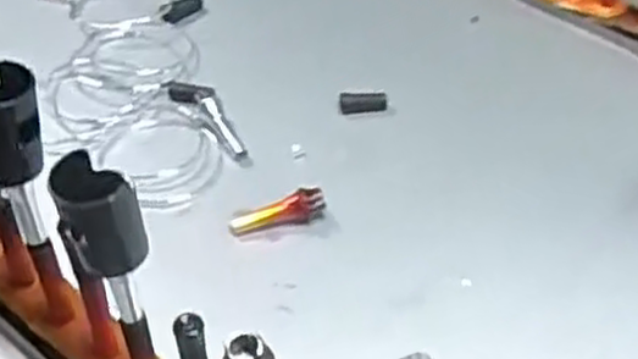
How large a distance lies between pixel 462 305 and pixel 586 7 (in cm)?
44.5

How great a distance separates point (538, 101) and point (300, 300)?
0.334 metres

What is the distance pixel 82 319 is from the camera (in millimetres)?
693

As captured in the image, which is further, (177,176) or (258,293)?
(177,176)

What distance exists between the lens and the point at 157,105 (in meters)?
0.907

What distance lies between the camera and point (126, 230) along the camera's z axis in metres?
0.496

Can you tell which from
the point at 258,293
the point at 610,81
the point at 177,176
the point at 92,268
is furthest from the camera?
the point at 610,81

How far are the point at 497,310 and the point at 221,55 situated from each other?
444mm

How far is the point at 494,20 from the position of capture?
3.322 feet

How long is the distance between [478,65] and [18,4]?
558mm

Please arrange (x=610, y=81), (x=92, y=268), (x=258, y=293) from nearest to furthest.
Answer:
(x=92, y=268) < (x=258, y=293) < (x=610, y=81)

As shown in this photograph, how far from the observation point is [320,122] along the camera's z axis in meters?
0.913

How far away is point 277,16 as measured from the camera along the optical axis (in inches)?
40.86

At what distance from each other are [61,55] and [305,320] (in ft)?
1.473

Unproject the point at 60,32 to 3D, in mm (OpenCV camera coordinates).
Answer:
(-295, -168, 1041)

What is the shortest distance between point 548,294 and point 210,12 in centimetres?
51.0

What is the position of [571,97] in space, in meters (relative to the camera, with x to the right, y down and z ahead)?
(0.255, -0.083, 0.910)

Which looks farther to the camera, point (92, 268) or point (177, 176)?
point (177, 176)

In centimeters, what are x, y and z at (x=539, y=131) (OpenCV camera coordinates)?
(21.5, -4.7, 87.6)

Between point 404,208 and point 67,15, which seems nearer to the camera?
point 404,208

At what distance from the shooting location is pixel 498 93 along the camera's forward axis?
3.039 ft

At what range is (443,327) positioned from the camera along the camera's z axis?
0.742m

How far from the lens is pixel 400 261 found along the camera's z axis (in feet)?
2.522
